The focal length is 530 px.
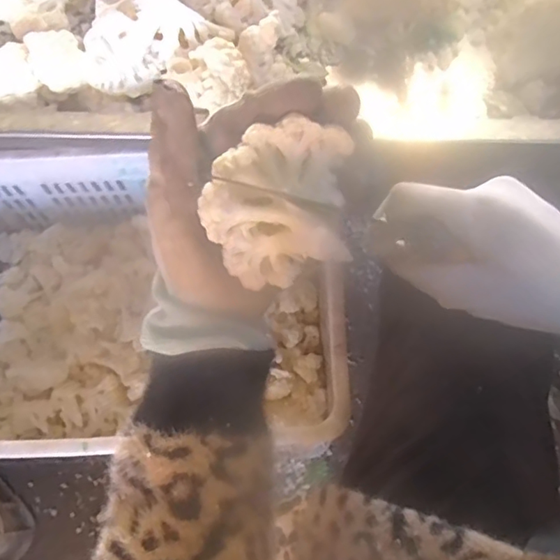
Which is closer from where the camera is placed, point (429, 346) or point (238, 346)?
point (238, 346)

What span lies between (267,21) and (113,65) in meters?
0.136

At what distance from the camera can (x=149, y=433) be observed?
0.265m

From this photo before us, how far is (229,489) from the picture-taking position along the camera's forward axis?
0.874 feet

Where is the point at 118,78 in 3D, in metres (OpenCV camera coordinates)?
(-0.140, -0.174, 0.460)

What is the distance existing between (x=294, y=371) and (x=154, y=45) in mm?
416

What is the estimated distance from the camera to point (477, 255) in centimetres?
26.3

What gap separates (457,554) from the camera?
33.1 centimetres

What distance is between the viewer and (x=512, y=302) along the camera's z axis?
26.8 centimetres

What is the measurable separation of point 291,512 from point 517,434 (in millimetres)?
216

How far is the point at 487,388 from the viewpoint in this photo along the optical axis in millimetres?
386

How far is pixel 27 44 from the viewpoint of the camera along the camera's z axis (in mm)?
459

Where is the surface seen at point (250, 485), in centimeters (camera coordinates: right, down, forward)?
(-1.6, 10.6, 27.5)

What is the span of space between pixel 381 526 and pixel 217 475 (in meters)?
0.151

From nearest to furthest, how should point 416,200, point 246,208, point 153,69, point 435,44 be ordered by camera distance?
point 246,208, point 416,200, point 153,69, point 435,44

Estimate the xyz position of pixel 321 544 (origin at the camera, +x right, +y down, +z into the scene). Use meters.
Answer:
(0.030, 0.191, 0.385)

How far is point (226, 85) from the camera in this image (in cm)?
42.8

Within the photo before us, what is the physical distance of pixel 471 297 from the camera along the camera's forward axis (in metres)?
0.276

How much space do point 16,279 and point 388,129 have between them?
1.803 feet

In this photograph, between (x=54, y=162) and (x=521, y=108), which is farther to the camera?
(x=54, y=162)

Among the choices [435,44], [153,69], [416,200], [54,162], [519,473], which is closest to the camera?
[416,200]

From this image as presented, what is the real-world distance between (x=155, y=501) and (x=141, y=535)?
16 mm

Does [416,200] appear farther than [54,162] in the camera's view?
No
